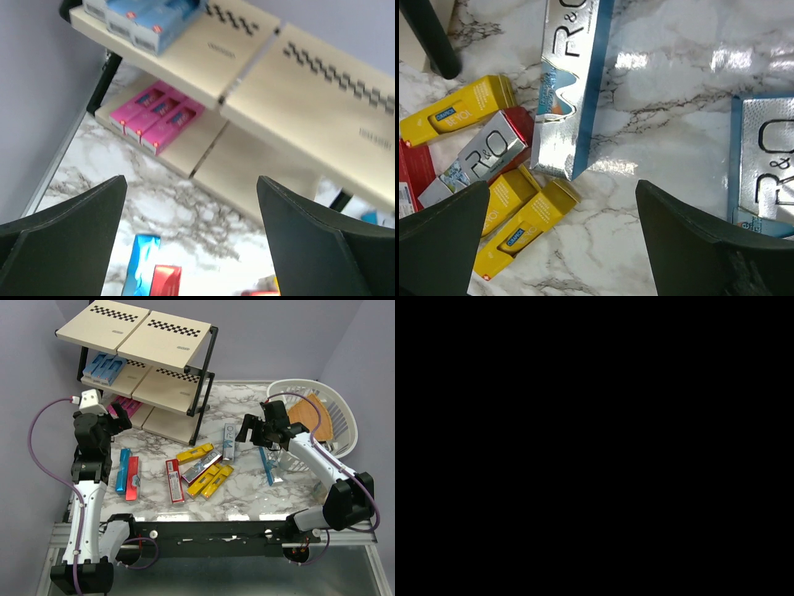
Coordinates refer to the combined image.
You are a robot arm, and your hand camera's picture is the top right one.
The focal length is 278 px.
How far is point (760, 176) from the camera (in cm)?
19.3
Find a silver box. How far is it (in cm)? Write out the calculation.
Location: (570, 73)
Opposite edges: (542, 72), (601, 82)
Size in pixels = sqrt((601 - 542)^2 + (82 - 72)^2) = 60 px
Physical size: about 5.5 cm
Distance from the camera = focal length * physical size / size in pixels = 278 * 5.5 / 60 = 25.5 cm
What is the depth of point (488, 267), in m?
0.336
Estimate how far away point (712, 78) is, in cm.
22.6
